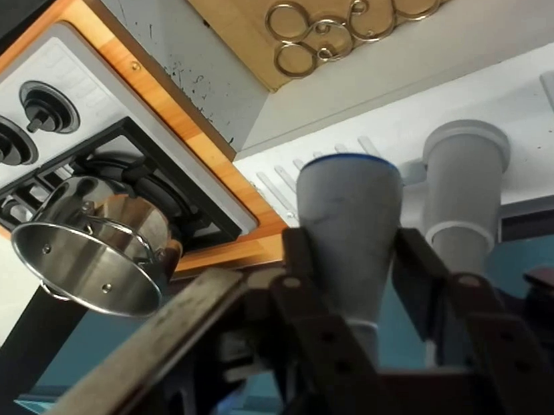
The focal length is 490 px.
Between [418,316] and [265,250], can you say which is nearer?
[418,316]

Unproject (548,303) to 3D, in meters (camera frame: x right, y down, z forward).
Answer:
(0.065, 0.023, 0.118)

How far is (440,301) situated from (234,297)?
5.5cm

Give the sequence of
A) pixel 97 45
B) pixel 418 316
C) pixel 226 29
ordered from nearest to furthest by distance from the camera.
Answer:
pixel 418 316 → pixel 97 45 → pixel 226 29

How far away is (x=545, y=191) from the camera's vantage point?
309mm

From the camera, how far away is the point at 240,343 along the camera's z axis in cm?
11.7

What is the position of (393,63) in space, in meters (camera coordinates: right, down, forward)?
(0.080, -0.099, 0.338)

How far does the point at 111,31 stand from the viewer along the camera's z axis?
0.322 m

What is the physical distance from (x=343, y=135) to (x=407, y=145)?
0.138 feet

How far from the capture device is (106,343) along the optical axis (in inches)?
18.02

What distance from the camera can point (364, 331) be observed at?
0.141 m

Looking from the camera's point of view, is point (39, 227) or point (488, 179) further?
point (39, 227)

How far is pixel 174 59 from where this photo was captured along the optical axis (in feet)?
1.174

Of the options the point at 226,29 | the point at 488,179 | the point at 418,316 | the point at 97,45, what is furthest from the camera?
the point at 226,29

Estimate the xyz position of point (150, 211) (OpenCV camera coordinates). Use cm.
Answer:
(-9.8, 0.3, 37.9)

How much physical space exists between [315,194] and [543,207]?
22.2cm

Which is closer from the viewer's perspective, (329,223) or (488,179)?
(329,223)

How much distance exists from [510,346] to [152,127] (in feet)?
1.013

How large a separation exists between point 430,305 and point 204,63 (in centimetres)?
29.9

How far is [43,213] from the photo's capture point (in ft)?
1.188

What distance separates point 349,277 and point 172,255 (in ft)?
0.859

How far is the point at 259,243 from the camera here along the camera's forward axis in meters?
0.446

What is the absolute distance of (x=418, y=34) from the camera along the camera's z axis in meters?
0.347
